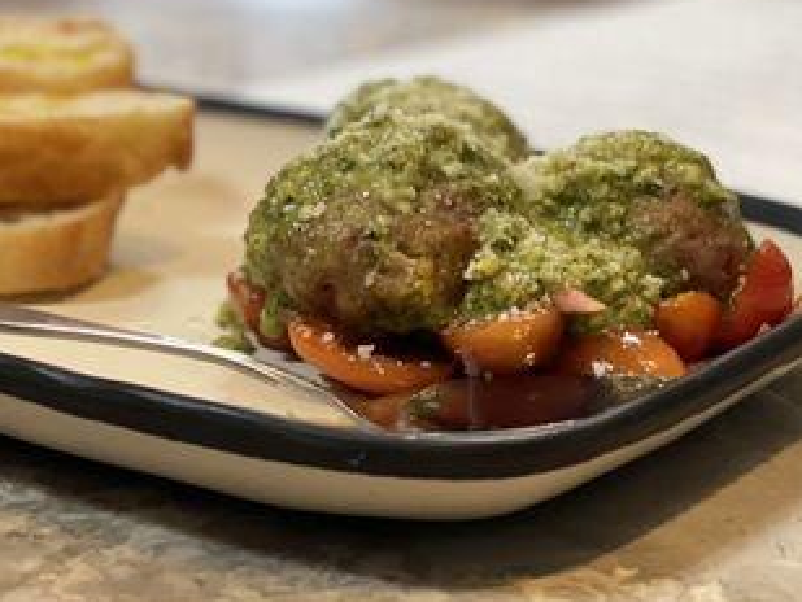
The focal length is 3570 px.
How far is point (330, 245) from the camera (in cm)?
70.4
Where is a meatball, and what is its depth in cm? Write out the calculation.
Location: (377, 224)
Edge pixels: (255, 284), (504, 164)
Size in the image = sqrt((504 - 255)^2 + (284 - 164)^2) = 276 px
True size: about 5.5 cm
Depth = focal length * true size / size in the image = 3570 * 5.5 / 276 = 71.1 cm
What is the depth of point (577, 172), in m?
0.726
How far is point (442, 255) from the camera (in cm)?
70.0
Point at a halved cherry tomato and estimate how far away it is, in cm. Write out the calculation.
Location: (502, 400)
Edge pixels: (411, 408), (593, 393)
Size in the image = sqrt((593 - 411)^2 + (408 - 393)^2) = 183 px
True size: about 3.5 cm
Depth = focal length * true size / size in the image = 3570 * 3.5 / 183 = 68.3 cm
